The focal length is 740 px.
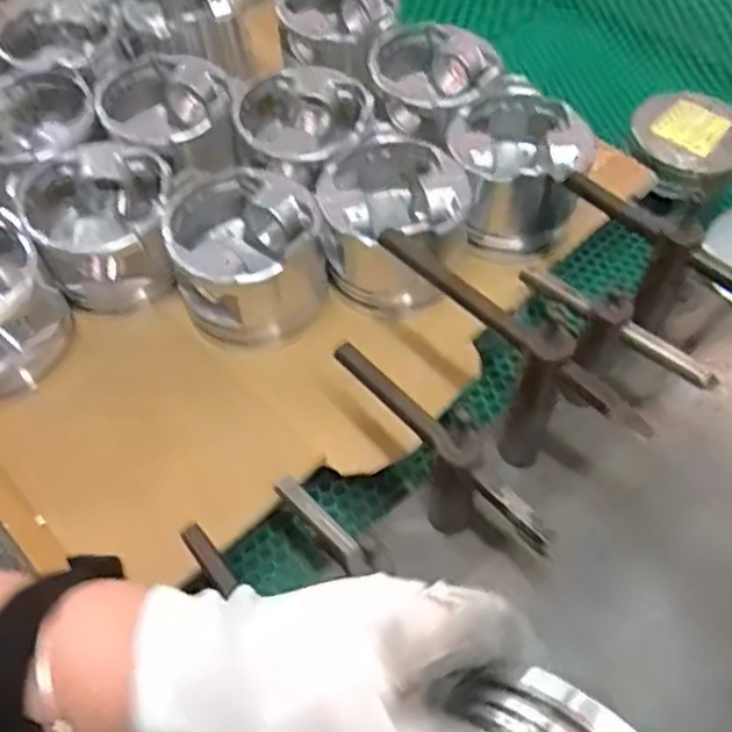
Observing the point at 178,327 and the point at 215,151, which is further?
the point at 215,151

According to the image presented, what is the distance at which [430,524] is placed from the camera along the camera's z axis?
0.42 m

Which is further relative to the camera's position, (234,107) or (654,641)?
(234,107)

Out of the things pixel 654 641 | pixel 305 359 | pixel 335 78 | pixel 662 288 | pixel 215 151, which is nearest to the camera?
pixel 654 641

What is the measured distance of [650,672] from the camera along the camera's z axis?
14.13 inches

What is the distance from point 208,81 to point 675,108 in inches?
16.54

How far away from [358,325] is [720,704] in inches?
12.21

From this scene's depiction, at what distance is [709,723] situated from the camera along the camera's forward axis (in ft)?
1.14

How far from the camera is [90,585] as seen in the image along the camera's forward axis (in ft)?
0.86

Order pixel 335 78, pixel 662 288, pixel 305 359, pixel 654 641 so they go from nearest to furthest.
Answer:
pixel 654 641 → pixel 662 288 → pixel 305 359 → pixel 335 78

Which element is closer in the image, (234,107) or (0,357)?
(0,357)

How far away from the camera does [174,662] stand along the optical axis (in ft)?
0.76

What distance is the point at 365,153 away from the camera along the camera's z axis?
0.53 m

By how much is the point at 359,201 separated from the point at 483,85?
138 mm

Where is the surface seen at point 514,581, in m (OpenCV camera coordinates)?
(0.078, 0.114, 0.393)

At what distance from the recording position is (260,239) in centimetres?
52.3

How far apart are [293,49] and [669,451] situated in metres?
0.45

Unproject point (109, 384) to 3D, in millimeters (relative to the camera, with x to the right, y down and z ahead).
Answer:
(-181, 13, 527)

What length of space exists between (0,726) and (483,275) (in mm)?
396

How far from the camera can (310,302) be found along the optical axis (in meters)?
0.52

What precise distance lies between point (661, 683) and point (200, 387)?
33.2 centimetres

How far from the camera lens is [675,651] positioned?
1.204 ft

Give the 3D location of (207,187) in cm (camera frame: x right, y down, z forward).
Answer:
(-10.8, -12.2, 50.9)
